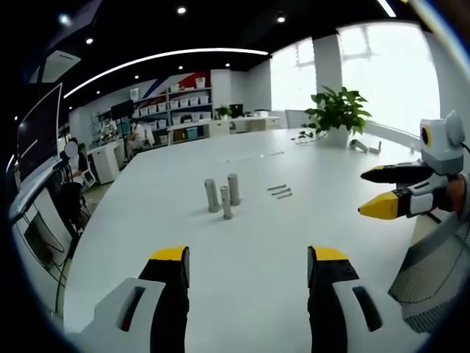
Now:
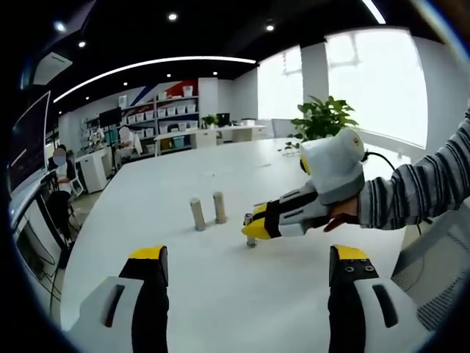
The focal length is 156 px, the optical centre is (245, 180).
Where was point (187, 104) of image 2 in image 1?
[200, 95]
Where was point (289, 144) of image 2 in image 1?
[303, 133]
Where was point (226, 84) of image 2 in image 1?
[239, 75]
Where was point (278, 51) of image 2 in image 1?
[291, 42]
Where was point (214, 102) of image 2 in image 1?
[227, 93]
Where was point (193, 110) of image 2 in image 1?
[206, 101]
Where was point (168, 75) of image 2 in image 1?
[180, 67]
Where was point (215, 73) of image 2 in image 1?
[227, 64]
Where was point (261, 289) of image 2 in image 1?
[273, 270]
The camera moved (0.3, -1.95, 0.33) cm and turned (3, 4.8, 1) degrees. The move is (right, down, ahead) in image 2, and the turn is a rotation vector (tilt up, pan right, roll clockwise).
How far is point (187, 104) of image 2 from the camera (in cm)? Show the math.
Same point in image 1: (200, 95)
Lens distortion: too large to triangulate
Depth by eye ≈ 441.2 cm
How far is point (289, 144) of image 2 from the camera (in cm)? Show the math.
Same point in image 1: (303, 133)
Lens distortion: too large to triangulate
Depth by eye ≈ 80.3 cm
